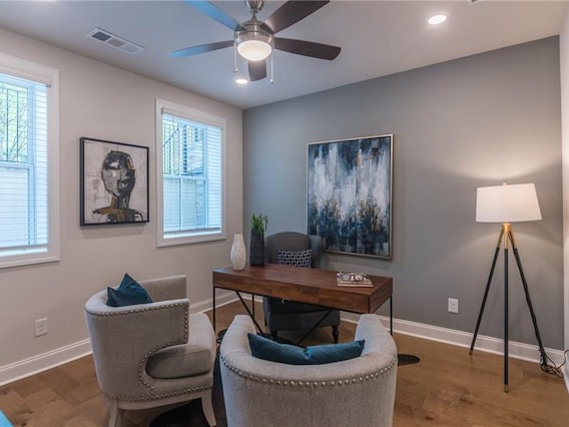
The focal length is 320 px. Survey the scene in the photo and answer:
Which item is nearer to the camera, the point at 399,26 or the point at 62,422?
the point at 62,422

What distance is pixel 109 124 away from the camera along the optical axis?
9.97 ft

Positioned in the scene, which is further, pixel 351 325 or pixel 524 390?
pixel 351 325

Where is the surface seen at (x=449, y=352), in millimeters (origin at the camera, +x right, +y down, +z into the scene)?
(1474, 1241, 2806)

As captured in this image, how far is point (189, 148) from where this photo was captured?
3.89 meters

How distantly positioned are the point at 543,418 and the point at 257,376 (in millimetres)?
2033

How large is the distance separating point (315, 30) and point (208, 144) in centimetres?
214

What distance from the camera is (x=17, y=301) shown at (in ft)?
8.19

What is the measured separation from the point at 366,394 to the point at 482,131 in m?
2.67

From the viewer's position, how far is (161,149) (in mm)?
3499

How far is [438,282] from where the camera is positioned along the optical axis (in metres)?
3.05

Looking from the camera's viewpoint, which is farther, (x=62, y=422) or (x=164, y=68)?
(x=164, y=68)

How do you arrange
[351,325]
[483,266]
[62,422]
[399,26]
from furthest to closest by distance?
1. [351,325]
2. [483,266]
3. [399,26]
4. [62,422]

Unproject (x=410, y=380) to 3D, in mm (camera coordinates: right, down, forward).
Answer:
(950, 1260, 2375)

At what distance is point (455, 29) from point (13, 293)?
12.9 ft

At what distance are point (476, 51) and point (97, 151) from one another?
138 inches

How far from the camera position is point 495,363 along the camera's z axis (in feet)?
8.50

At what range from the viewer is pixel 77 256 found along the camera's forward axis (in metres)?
2.83

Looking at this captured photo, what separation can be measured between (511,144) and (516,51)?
77 cm

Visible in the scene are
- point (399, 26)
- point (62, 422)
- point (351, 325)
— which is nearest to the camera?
point (62, 422)

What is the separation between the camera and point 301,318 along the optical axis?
114 inches

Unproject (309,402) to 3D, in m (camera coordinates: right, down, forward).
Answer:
(0.08, 0.60, 1.00)

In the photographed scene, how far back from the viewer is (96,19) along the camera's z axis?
231 cm
